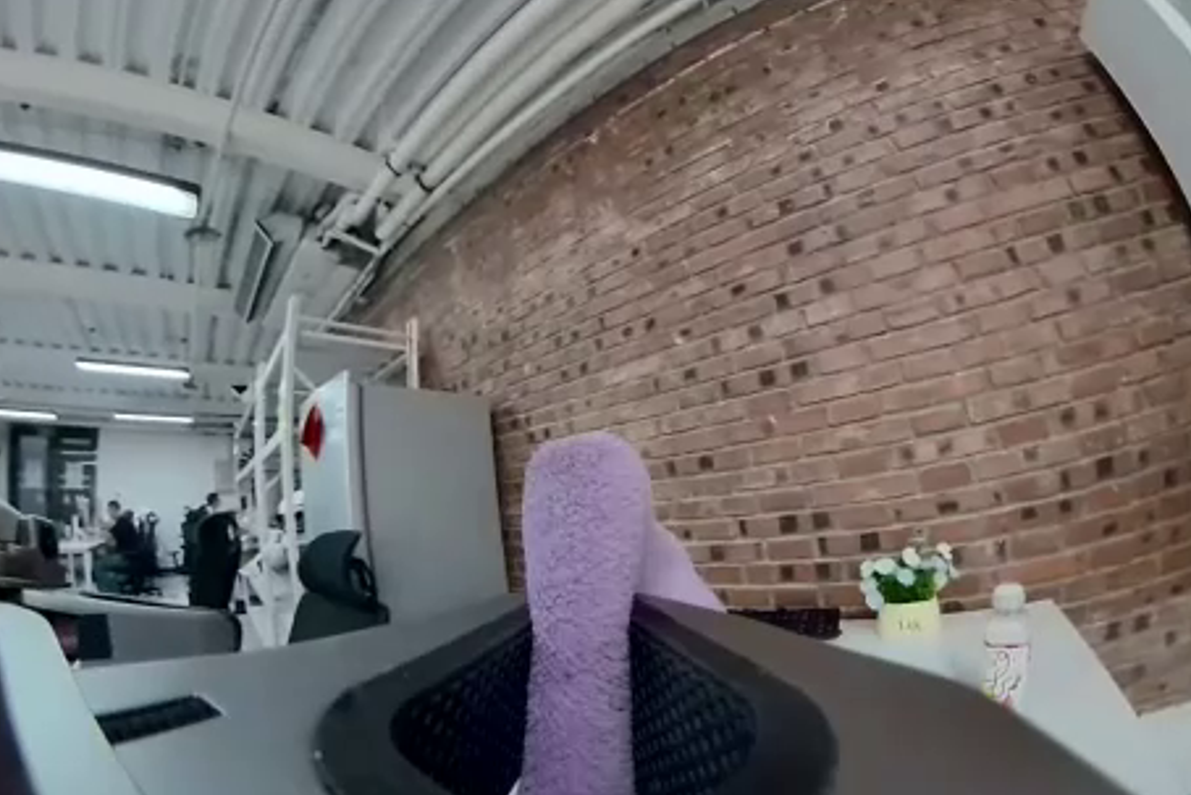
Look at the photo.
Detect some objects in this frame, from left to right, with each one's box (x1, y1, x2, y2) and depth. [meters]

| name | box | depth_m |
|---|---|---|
| white metal rack | [233, 296, 420, 585] | 1.906 |
| black office chair | [289, 530, 391, 643] | 0.784 |
| white flower pot | [879, 598, 942, 638] | 0.547 |

